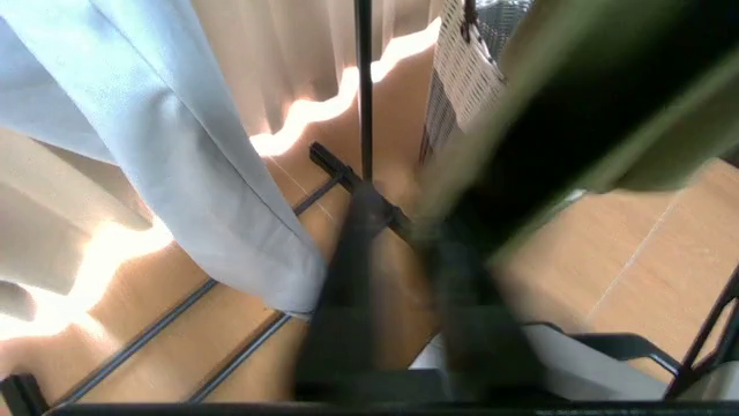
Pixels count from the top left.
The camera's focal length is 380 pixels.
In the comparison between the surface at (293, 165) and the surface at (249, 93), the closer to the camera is the surface at (249, 93).
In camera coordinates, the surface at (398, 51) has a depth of 93.3 cm.
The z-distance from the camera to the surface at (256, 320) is 76.3 cm.
